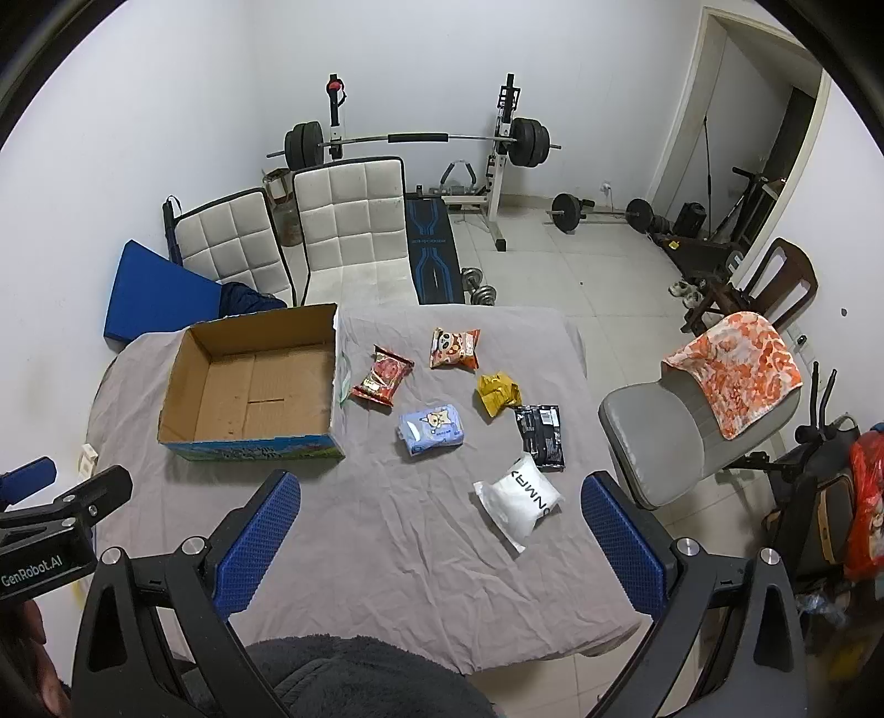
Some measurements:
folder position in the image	No folder in view.
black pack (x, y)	[540, 437]
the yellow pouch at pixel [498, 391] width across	6.9 cm.
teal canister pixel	Not in view.
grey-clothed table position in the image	[387, 525]
